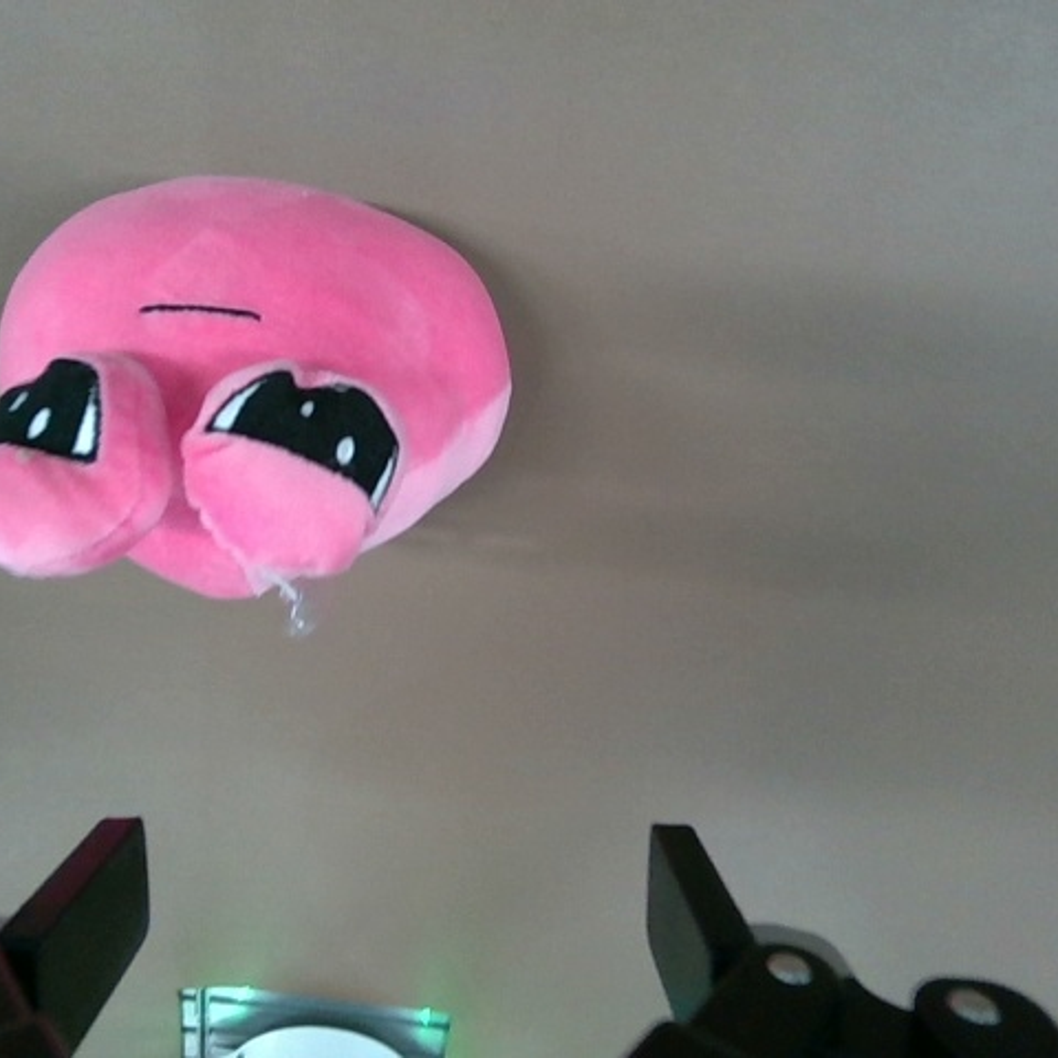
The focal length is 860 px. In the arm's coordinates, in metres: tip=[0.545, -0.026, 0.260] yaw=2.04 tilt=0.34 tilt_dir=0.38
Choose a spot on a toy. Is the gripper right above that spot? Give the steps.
Toy: pixel (254, 369)
Where the gripper would land: (442, 498)
Offset right in the image: about -0.045 m
Offset up in the image: about 0.066 m
Image right, in the arm's axes = (cos(yaw), sin(yaw)) = (cos(2.04), sin(2.04)) = (-0.452, 0.892)
Image up, in the arm's axes = (-sin(yaw), cos(yaw)) = (-0.892, -0.452)
Move = offset right * image right + offset up * image up = -0.045 * (-0.452, 0.892) + 0.066 * (-0.892, -0.452) = (-0.039, -0.070) m
Target = tip + move = (0.545, -0.026) + (-0.039, -0.070) = (0.506, -0.096) m
Distance to move = sqrt((-0.039)^2 + (-0.070)^2) = 0.080 m
Lined up (within 0.02 m)? 0.080 >= 0.02, so no
